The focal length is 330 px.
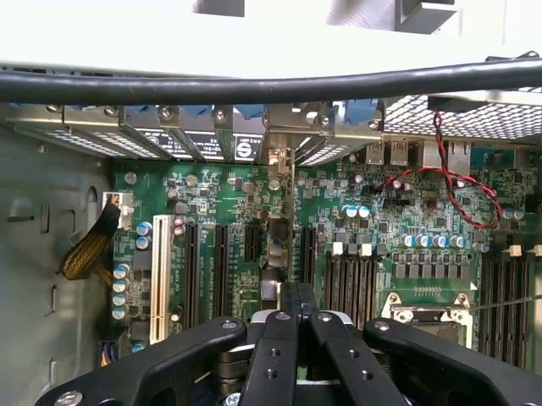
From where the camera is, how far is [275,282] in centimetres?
18.7

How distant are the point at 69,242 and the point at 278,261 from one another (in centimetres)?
11.9

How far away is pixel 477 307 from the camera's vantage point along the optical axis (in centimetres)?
24.5

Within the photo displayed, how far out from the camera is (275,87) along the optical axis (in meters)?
0.09

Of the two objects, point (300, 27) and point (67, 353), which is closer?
point (300, 27)

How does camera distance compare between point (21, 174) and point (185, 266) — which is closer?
point (21, 174)

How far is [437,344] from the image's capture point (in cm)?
9.5

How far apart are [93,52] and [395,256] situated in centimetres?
22.9

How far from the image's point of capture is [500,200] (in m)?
0.26

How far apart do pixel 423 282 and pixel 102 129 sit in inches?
9.30

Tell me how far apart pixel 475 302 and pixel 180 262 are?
0.743 feet

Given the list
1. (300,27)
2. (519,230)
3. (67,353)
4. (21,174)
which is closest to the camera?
(300,27)

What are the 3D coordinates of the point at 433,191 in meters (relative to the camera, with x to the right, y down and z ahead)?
(0.123, -0.012, 0.251)

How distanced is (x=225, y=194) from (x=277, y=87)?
0.16 meters

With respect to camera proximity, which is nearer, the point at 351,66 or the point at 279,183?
the point at 351,66

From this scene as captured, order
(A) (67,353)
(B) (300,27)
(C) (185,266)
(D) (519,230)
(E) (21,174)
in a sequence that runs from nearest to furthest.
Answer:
1. (B) (300,27)
2. (E) (21,174)
3. (A) (67,353)
4. (C) (185,266)
5. (D) (519,230)

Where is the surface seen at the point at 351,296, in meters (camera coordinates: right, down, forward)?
(0.059, 0.066, 0.244)

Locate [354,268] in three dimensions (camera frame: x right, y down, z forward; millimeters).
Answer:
(61, 45, 242)

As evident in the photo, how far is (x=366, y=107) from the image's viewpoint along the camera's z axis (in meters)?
0.12

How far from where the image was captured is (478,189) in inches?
10.07

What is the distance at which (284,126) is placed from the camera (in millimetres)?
131

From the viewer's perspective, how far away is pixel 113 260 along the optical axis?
0.753 feet

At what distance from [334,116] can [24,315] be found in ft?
0.53
